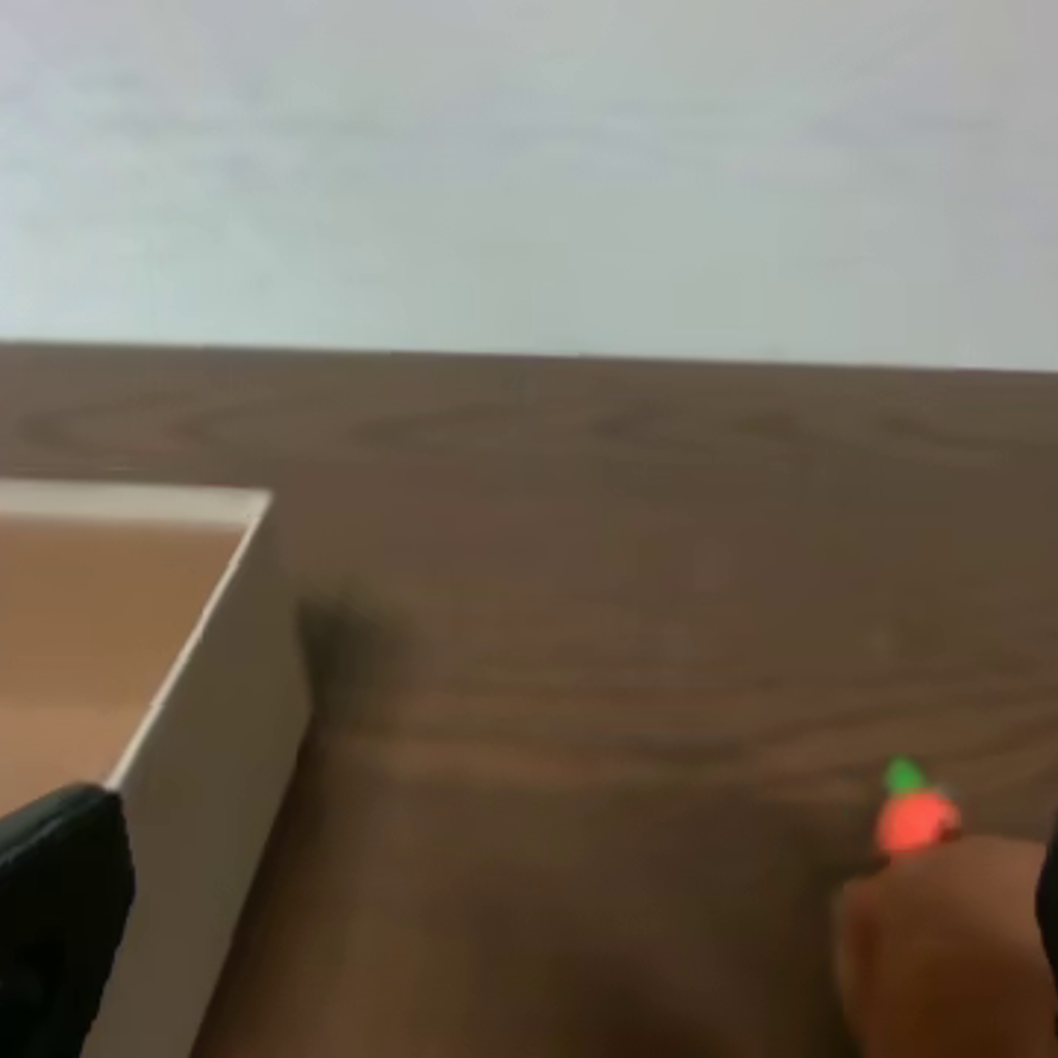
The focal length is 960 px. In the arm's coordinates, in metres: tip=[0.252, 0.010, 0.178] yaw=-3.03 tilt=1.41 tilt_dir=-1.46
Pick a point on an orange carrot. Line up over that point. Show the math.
Orange carrot: pixel (915, 821)
Where the gripper would land: below the picture
Offset right in the picture ≈ 0.094 m
Offset up in the picture ≈ 0.122 m
Picture right, in the arm's axes = (cos(yaw), sin(yaw)) = (cos(-3.03), sin(-3.03)) = (-0.994, -0.111)
Picture up, in the arm's axes = (-sin(yaw), cos(yaw)) = (0.111, -0.994)
Move = offset right * picture right + offset up * picture up = 0.094 * (-0.994, -0.111) + 0.122 * (0.111, -0.994) = (-0.080, -0.132) m
Target = tip + move = (0.252, 0.010) + (-0.080, -0.132) = (0.172, -0.122) m
Distance to move = sqrt((-0.080)^2 + (-0.132)^2) = 0.154 m
Lined up to begin with (within 0.02 m)? 0.154 >= 0.02, so no
